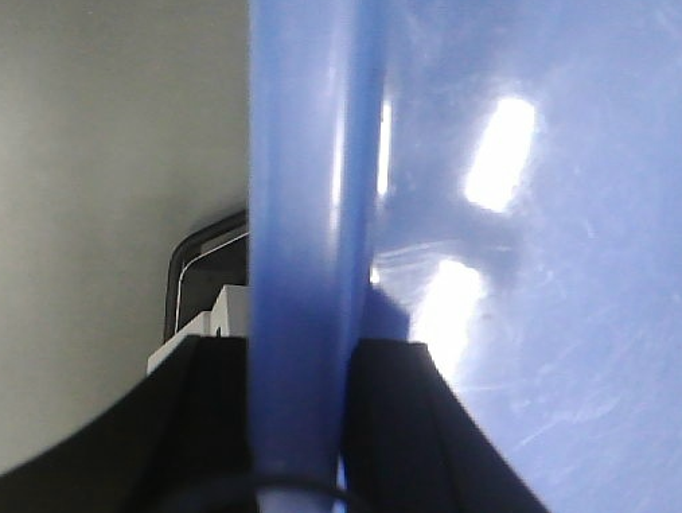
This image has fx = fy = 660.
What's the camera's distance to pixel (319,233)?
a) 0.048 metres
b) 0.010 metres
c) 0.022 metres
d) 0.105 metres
d) 0.105 metres
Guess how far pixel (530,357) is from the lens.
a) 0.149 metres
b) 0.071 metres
a) 0.149 metres
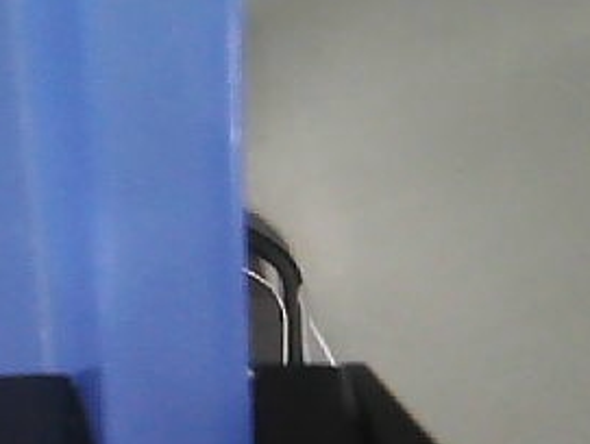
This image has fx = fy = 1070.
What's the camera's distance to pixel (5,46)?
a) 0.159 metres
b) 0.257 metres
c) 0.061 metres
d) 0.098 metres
a) 0.159 metres
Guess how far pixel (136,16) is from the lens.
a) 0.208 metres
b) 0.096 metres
b) 0.096 metres
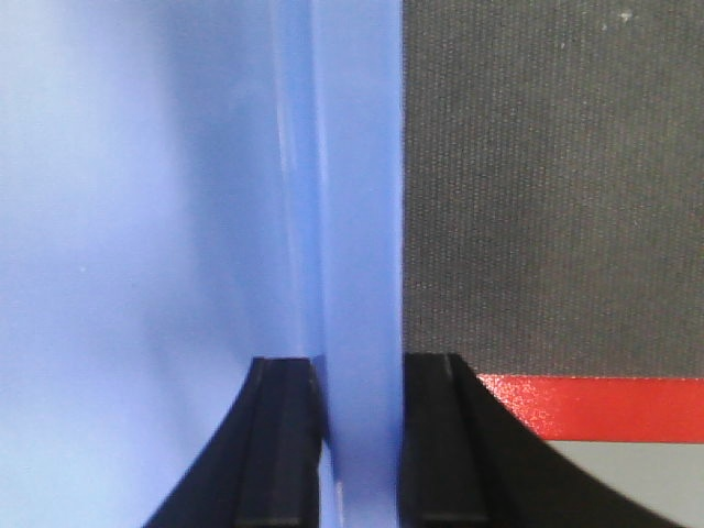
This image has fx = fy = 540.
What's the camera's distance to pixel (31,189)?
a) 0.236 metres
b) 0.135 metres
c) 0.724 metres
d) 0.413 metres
b) 0.135 metres
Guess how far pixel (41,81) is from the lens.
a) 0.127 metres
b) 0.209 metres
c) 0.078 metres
a) 0.127 metres
